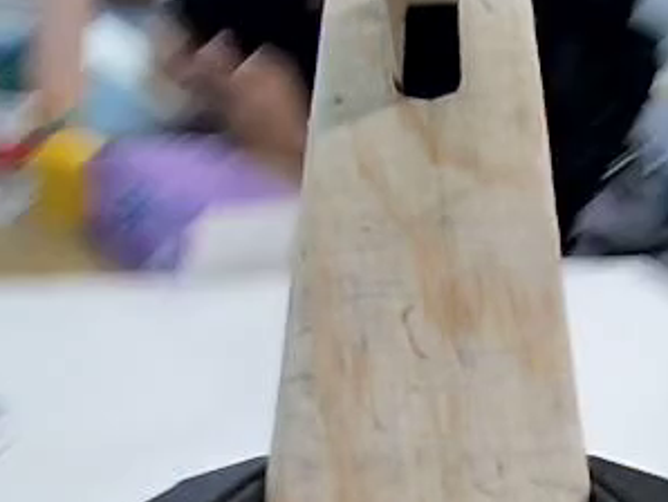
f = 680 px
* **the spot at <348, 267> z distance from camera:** 10.0 cm
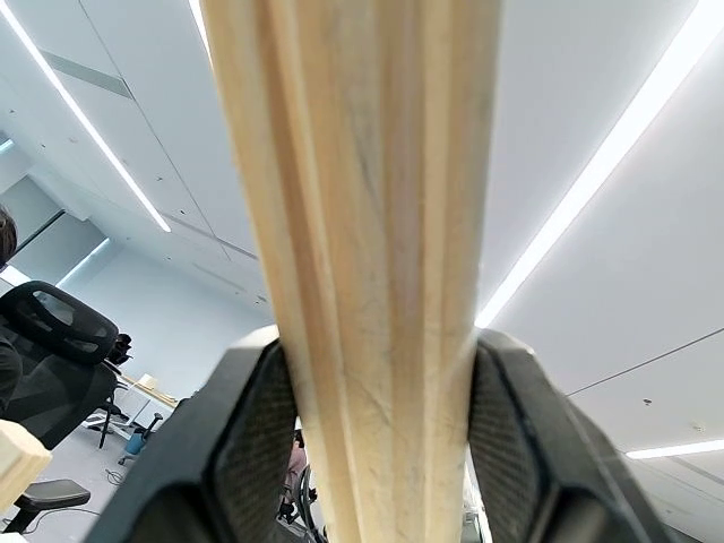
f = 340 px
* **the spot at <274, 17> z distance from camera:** 5.5 cm
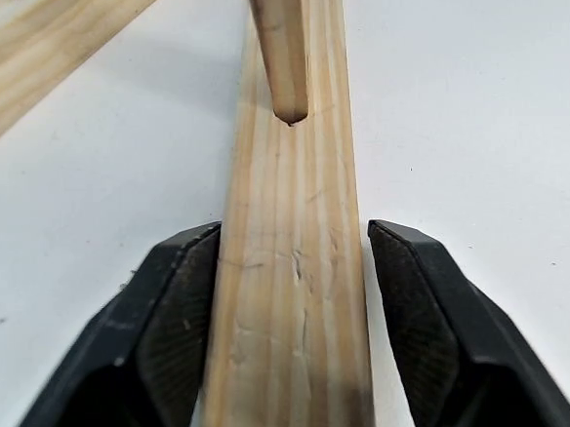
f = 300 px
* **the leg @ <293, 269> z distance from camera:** 8.2 cm
